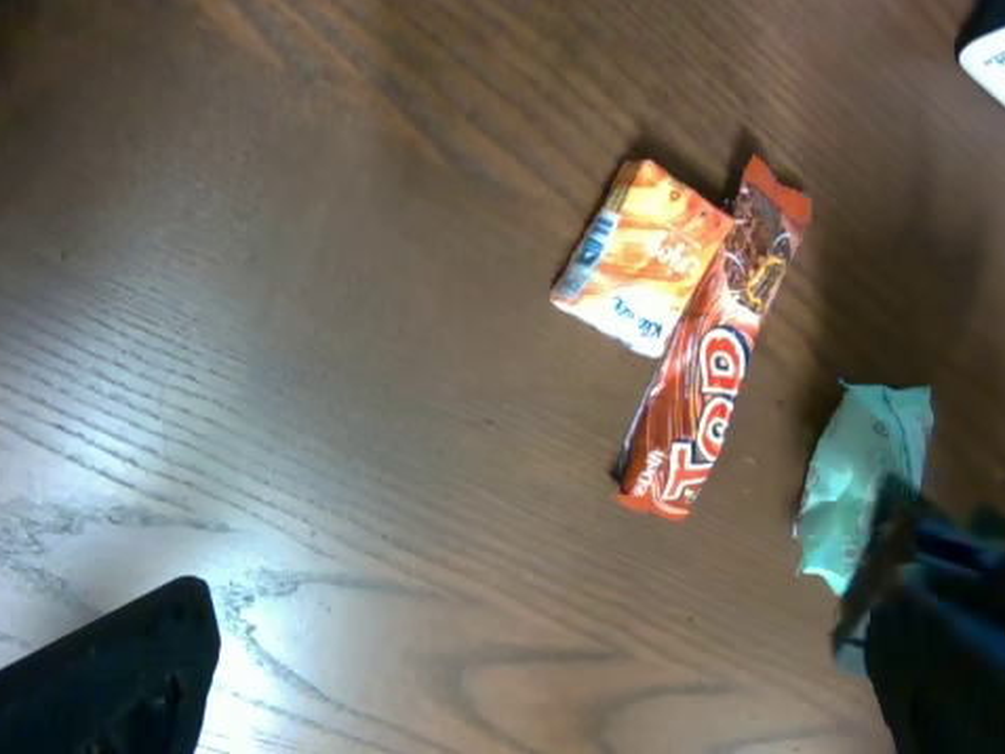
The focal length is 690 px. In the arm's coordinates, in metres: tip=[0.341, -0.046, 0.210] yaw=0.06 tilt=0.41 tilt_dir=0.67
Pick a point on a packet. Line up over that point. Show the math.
Packet: pixel (675, 437)
Where the gripper would land: (364, 347)
Error right in the image ≈ 0.141 m
Error up in the image ≈ -0.048 m
Image right, in the arm's axes = (cos(yaw), sin(yaw)) = (cos(0.06), sin(0.06)) = (0.998, 0.060)
Image up, in the arm's axes = (-sin(yaw), cos(yaw)) = (-0.060, 0.998)
Move = error right * image right + error up * image up = 0.141 * (0.998, 0.060) + (-0.048) * (-0.060, 0.998) = (0.144, -0.039) m
New position = tip + move = (0.341, -0.046) + (0.144, -0.039) = (0.485, -0.085) m
Distance to move = sqrt(0.144^2 + (-0.039)^2) = 0.149 m
Lined up to begin with (within 0.02 m)? 0.149 >= 0.02, so no
